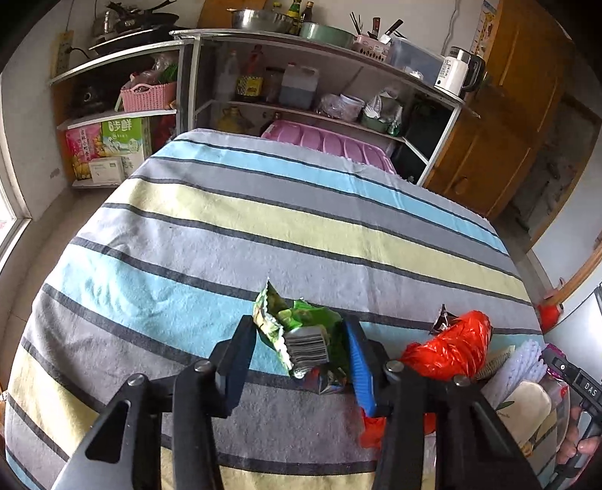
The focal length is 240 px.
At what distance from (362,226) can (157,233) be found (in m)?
0.185

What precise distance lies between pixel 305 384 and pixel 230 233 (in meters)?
0.124

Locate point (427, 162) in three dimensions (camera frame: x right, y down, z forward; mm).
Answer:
(564, -375, 898)

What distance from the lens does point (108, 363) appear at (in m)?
0.086

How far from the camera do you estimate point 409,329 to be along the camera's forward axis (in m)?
0.155

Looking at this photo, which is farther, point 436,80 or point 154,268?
point 436,80

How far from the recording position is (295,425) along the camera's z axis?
9.7 centimetres

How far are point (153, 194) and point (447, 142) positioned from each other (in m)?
1.192

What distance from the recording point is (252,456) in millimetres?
80

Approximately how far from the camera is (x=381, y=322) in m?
0.154

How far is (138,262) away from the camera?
5.41 inches

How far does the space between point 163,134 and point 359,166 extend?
3.040 ft

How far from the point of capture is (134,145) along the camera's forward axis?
0.746 meters

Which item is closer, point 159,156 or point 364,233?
point 364,233

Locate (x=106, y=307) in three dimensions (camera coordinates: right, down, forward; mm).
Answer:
(-124, 37, 108)

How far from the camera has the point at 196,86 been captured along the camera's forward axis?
615mm

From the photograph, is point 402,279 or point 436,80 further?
point 436,80

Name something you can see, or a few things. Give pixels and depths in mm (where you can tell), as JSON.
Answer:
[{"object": "white cloth", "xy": [522, 364]}, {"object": "red plastic bag", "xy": [450, 349], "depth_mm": 94}, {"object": "crumpled green snack wrapper", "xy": [301, 334], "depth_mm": 92}, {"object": "striped tablecloth", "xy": [263, 227], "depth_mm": 193}, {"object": "pink lid", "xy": [324, 143], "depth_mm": 872}]
